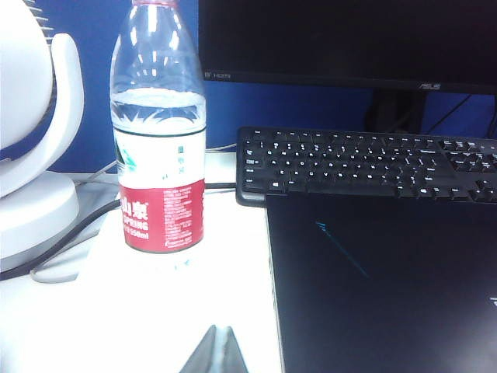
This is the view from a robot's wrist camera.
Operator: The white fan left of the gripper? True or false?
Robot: true
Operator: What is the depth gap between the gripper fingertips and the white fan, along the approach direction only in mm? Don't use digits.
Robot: two hundred fifty-two millimetres
